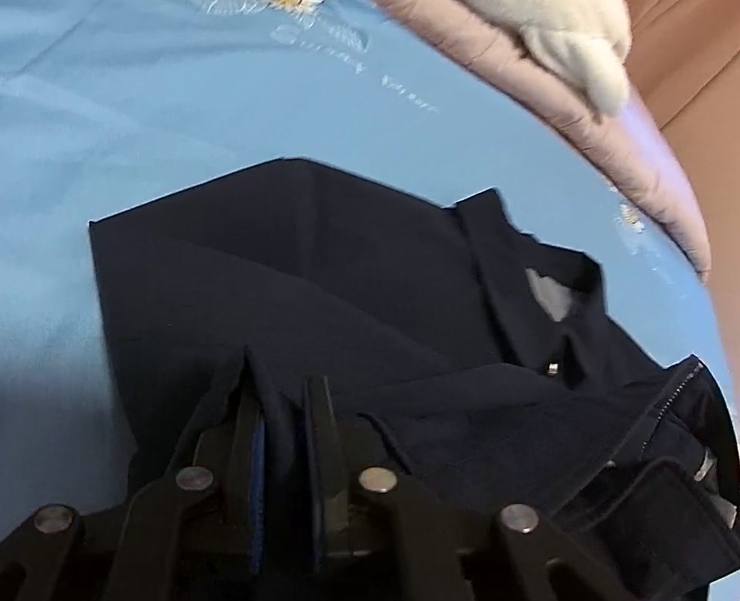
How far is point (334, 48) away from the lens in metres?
0.370

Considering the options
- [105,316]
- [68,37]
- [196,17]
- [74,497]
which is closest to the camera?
[74,497]

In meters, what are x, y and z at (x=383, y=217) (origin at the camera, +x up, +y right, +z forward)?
(0.049, 0.009, 0.271)

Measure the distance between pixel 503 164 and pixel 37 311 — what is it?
42.3 cm

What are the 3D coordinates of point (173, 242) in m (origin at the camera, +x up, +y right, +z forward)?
(0.025, -0.086, 0.188)

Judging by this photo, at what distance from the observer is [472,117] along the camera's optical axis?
0.452 m

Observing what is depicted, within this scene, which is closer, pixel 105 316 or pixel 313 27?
pixel 105 316

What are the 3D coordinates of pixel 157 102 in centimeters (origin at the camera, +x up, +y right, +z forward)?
(11.7, -12.1, 23.0)

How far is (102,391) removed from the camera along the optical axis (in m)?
0.151

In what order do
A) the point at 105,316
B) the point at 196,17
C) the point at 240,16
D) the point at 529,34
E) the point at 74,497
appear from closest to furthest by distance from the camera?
1. the point at 74,497
2. the point at 105,316
3. the point at 196,17
4. the point at 240,16
5. the point at 529,34

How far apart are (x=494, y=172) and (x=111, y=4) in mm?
364

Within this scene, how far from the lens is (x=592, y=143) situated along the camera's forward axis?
0.622 metres

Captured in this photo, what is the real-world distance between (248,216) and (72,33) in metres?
0.186

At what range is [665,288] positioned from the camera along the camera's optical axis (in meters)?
0.606

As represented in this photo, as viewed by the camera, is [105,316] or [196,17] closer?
[105,316]

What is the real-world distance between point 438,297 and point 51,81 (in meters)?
0.261

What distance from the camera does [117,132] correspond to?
0.675 feet

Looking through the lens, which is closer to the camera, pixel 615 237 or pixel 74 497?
pixel 74 497

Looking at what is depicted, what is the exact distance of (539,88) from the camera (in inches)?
21.84

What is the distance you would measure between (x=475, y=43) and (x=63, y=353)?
555mm

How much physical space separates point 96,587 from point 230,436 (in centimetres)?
4.3

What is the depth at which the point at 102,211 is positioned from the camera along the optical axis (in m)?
0.182

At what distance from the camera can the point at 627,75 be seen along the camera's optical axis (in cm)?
122.6
